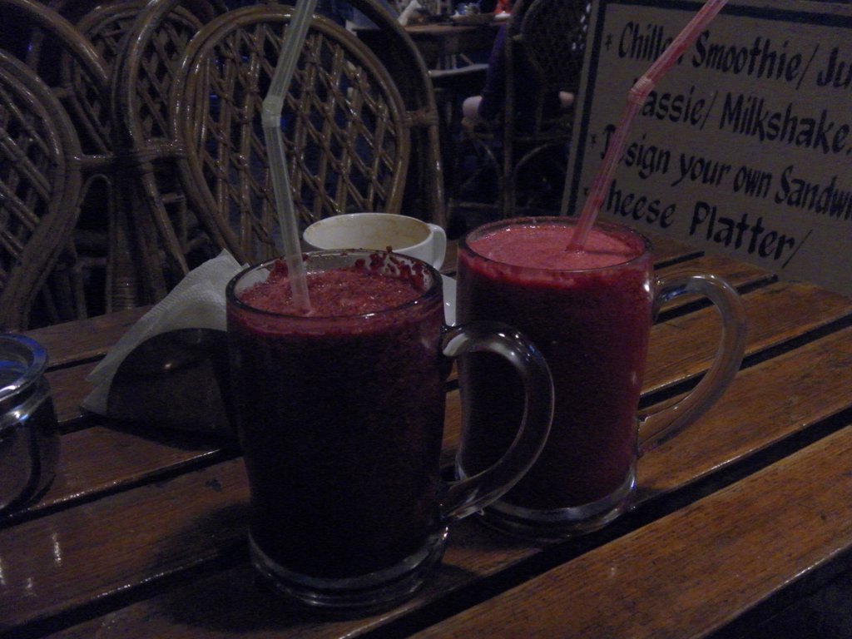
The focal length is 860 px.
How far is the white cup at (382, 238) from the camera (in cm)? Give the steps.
Edges: (304, 230), (446, 252)
Real size ≈ 10.2 cm
Size in pixels = √((446 - 304)² + (252 - 230)²) = 144 px
Distance from the camera = focal length × real size / size in pixels = 860 × 10.2 / 144 = 60.9 cm
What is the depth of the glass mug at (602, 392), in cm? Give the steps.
Edges: (568, 216), (568, 535)
Real size ≈ 14.6 cm
Size in pixels = 535 - 216 = 319 px
Distance from the camera = focal length × real size / size in pixels = 860 × 14.6 / 319 = 39.4 cm
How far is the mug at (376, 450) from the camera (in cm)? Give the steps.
Edges: (376, 249), (376, 607)
Real size ≈ 14.5 cm
Size in pixels = 607 - 249 = 358 px
Distance from the camera = focal length × real size / size in pixels = 860 × 14.5 / 358 = 34.8 cm
